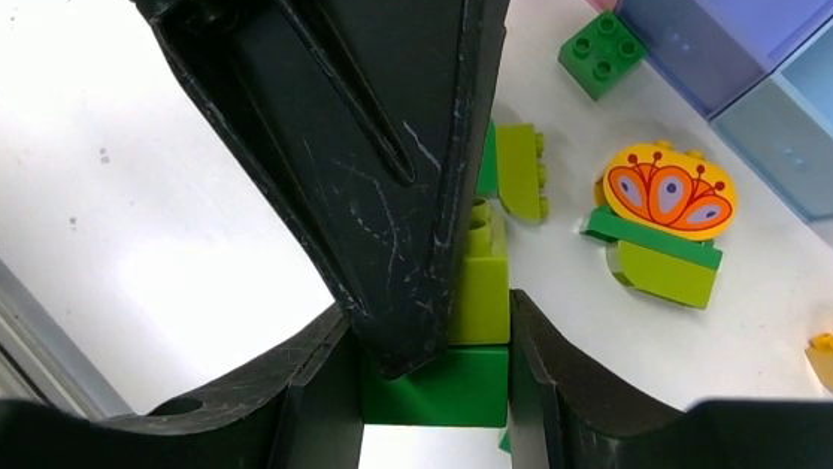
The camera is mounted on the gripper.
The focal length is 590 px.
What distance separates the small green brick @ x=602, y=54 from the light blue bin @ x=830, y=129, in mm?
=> 112 millimeters
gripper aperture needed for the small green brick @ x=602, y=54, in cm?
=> 3.6 centimeters
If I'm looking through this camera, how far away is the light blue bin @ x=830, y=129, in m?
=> 0.230 meters
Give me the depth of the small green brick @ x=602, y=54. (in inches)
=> 11.7 inches
